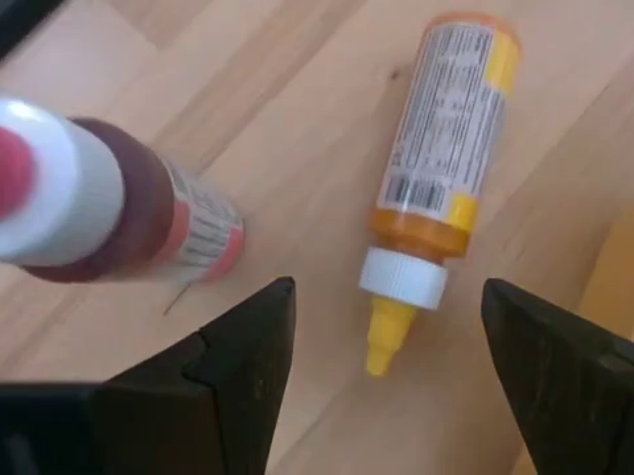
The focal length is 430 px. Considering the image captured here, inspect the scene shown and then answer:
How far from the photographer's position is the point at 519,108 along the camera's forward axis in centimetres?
16.3

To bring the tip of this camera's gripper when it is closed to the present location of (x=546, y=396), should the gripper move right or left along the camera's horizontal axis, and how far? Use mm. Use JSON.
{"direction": "right", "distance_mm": 23}

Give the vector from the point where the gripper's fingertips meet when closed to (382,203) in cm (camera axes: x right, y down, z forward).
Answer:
(0.3, -2.9, 2.7)

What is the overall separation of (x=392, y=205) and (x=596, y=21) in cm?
12.2

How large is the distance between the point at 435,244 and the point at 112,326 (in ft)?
0.399

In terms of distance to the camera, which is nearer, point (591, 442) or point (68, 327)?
point (591, 442)

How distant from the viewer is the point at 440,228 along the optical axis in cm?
12.8

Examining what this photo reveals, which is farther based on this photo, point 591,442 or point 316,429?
point 316,429

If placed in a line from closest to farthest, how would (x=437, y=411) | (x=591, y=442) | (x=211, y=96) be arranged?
(x=591, y=442), (x=437, y=411), (x=211, y=96)

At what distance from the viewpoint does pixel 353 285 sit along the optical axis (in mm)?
160

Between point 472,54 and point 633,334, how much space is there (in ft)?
0.307

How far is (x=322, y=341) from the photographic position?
15.8cm

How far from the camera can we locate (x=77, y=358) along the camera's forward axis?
165 mm

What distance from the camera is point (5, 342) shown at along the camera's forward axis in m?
0.167

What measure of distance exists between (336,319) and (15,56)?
0.168m

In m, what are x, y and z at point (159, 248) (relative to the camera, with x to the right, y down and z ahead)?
(-0.035, 0.002, 0.099)

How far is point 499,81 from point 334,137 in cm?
6.2

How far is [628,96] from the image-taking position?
0.525 feet

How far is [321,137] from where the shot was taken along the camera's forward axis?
0.167 meters

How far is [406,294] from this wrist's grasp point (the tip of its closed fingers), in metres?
0.023

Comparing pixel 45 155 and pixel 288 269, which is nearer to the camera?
pixel 45 155

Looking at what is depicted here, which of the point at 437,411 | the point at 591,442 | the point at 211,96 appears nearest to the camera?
the point at 591,442

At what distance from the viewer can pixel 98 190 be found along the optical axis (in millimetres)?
79

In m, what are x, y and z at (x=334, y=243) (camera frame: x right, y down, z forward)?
(0.007, 0.002, 0.162)

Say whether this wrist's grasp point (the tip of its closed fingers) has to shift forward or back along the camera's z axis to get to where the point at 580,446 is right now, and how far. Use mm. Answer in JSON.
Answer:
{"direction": "back", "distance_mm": 43}

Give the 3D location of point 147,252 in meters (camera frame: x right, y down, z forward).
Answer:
(-0.037, 0.003, 0.096)

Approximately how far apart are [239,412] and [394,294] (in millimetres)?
70
